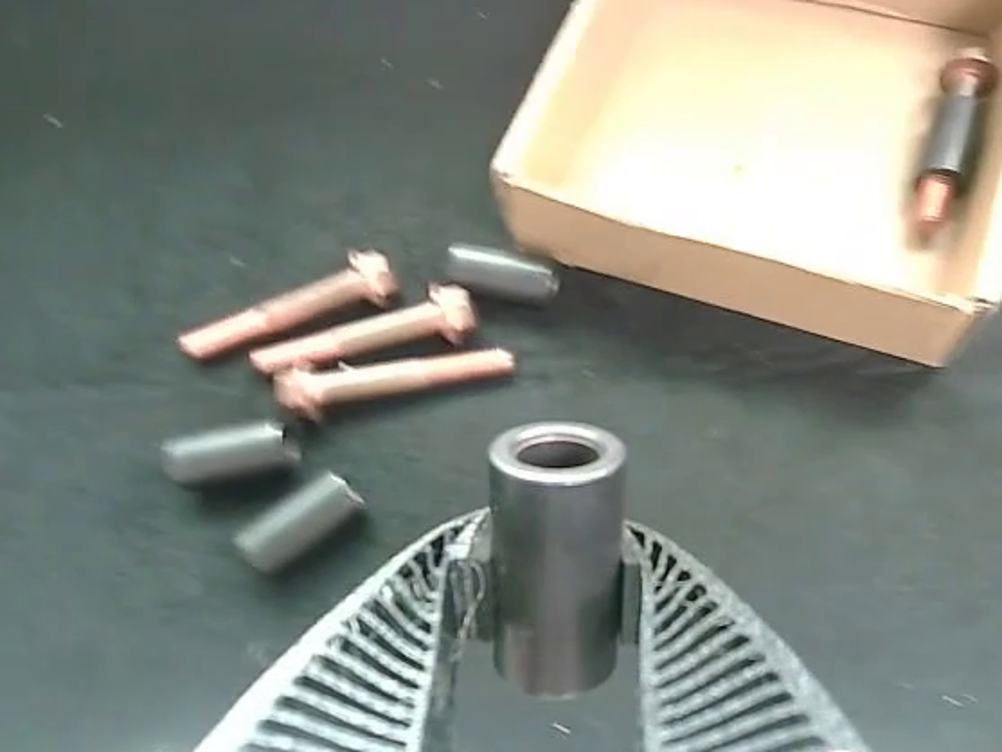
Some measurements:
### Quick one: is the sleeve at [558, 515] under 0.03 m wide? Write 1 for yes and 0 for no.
1

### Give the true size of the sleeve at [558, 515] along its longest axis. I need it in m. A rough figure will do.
~0.04 m

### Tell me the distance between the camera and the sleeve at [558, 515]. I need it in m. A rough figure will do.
~0.11 m

